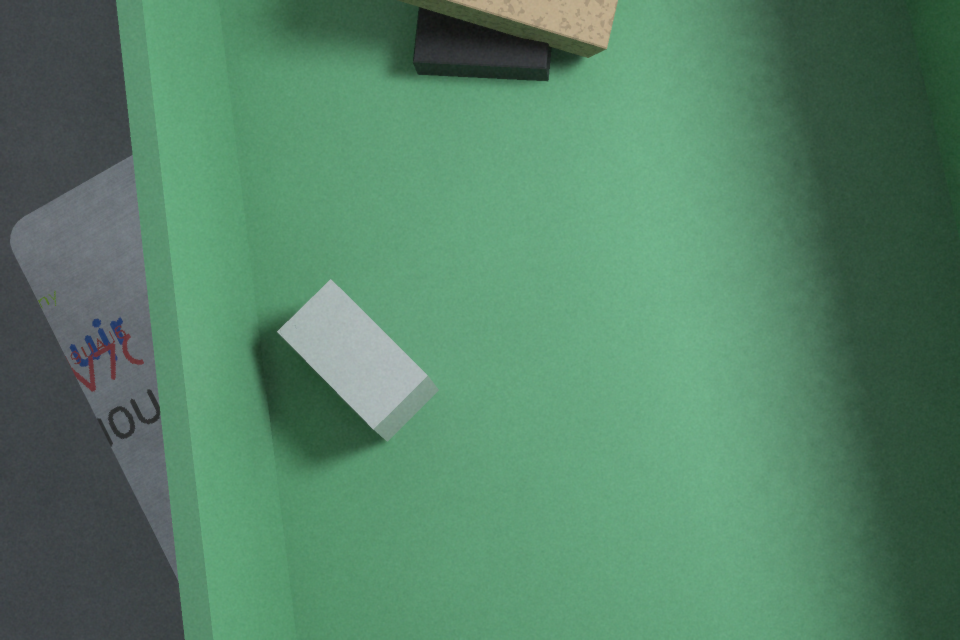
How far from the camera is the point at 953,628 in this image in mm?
840

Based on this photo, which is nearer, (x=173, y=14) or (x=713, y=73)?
(x=173, y=14)

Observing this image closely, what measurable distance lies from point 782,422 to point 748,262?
0.286 feet

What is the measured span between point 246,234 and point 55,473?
166mm

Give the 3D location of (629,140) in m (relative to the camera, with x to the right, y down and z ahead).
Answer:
(0.081, -0.097, 0.912)

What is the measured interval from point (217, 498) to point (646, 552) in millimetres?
233

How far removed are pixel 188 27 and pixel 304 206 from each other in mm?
119

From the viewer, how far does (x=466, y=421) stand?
889mm

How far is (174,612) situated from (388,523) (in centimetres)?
12.3

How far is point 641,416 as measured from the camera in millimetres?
879

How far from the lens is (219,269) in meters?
0.842

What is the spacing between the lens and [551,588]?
34.08 inches

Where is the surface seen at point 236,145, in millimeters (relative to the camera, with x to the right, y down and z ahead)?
(-136, -97, 937)

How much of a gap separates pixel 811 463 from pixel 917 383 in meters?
0.069

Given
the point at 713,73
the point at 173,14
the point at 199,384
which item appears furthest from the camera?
the point at 713,73

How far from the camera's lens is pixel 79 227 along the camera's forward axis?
3.074 feet

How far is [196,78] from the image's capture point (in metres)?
0.865

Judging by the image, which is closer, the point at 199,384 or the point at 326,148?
the point at 199,384

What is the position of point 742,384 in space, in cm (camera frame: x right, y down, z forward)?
(13.7, 3.4, 87.7)

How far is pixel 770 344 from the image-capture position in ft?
2.888

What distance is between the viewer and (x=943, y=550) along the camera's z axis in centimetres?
84.8

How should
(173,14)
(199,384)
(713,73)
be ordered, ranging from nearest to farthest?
(199,384) < (173,14) < (713,73)
